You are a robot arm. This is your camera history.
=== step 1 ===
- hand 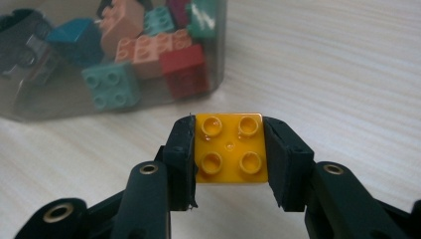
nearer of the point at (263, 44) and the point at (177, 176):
the point at (177, 176)
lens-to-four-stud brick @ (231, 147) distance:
9.3 centimeters
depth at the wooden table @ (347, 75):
17.6 centimeters
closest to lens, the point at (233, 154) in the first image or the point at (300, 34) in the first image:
the point at (233, 154) in the first image
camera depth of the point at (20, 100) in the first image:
20.1 centimeters
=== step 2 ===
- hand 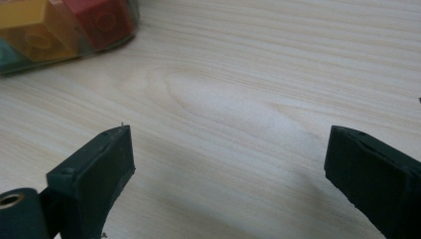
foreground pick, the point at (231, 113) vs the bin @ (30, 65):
the point at (231, 113)
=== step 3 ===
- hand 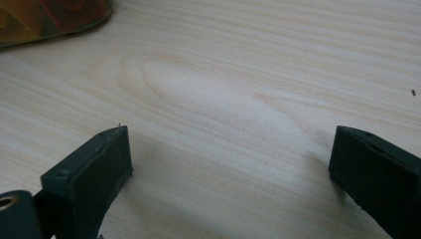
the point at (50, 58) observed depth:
13.2 centimeters
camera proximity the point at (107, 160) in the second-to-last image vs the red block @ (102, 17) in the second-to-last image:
the point at (107, 160) in the second-to-last image
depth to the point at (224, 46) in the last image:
13.4 centimeters
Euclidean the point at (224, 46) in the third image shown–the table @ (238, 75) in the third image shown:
2.4 centimeters
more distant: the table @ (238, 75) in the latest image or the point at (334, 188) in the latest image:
the table @ (238, 75) in the latest image
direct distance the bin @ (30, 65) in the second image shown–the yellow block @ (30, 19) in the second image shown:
3.7 centimeters
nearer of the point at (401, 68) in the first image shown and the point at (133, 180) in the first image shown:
the point at (133, 180) in the first image shown
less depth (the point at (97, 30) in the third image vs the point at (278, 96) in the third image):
the point at (278, 96) in the third image
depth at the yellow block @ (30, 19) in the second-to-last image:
12.4 centimeters
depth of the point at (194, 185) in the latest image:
9.5 centimeters
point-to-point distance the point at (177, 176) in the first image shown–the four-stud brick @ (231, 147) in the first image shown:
3.0 centimeters
